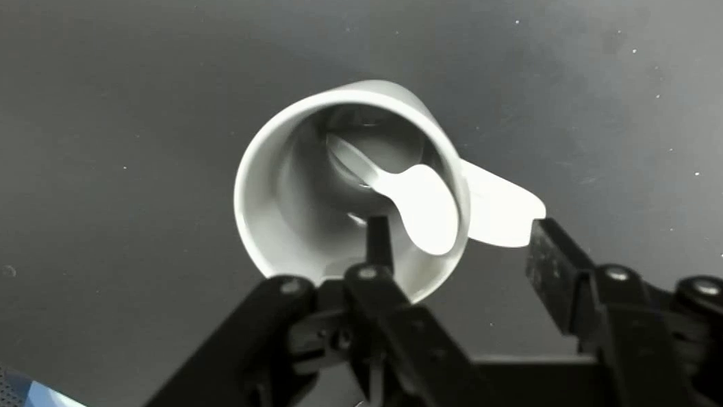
**Estimate the camera's range to the spot at pixel (181, 338). In cm, please. A rough figure will do. Say it as you would aloud.**
Thirty-six centimetres

**From this vantage point, how far off is the spot at pixel (524, 323)? In cm, please. A rough figure will do. Say it as you would aloud.**
Thirty-three centimetres

**Checking: how far is the spot at pixel (159, 348) from my camera right now? In cm, please. A rough figure will do. Say it as you would aloud.**
Thirty-six centimetres

**Measured from the camera, is the spot at pixel (618, 396) farther than the white spoon @ (428, 212)? Yes or no?**
No

**How far is the spot at pixel (500, 391) from me, looking through this camera? In cm, please. A rough figure will do. Say it as you would aloud.**
Nine centimetres

**The spot at pixel (359, 326) and the spot at pixel (309, 7): which is further from the camera?**
The spot at pixel (309, 7)

**How long would a straight line from the white spoon @ (428, 212) to the spot at pixel (359, 326) be? In cm, please. A rough figure will do. Say it as you would aloud.**
Eight centimetres

